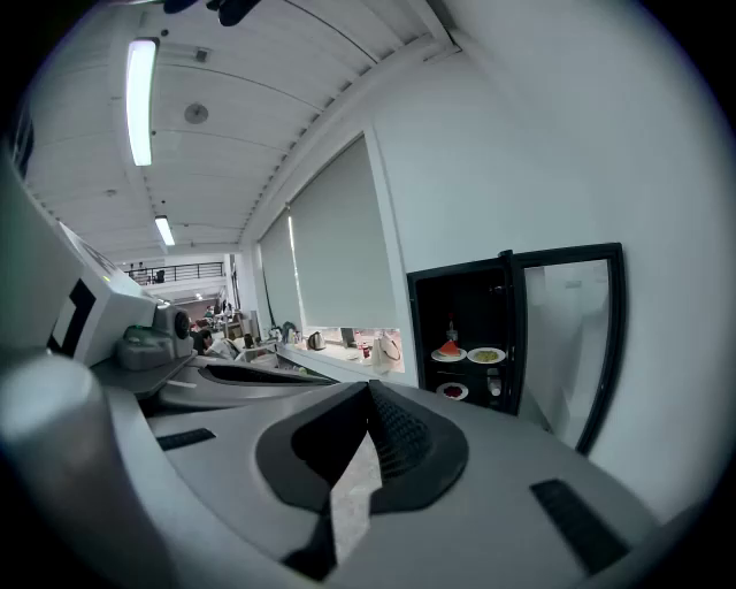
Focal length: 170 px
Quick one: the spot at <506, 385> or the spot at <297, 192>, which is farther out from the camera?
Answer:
the spot at <297, 192>
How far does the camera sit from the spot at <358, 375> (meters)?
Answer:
1.42 m
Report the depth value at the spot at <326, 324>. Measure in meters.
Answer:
2.05 m
